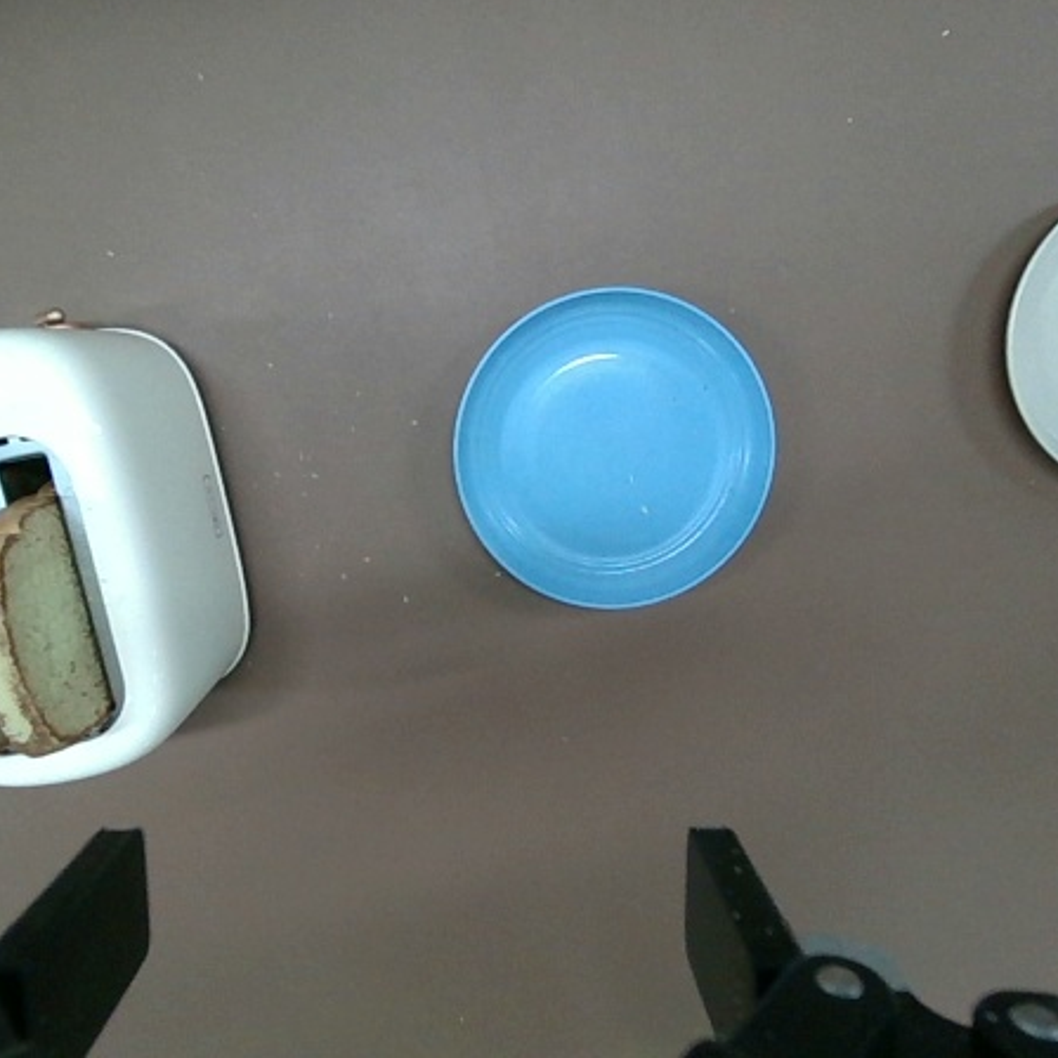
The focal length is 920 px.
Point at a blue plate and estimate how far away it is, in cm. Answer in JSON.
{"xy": [615, 430], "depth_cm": 57.9}
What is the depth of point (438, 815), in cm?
62.2
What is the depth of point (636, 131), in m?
0.56
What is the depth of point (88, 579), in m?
0.43
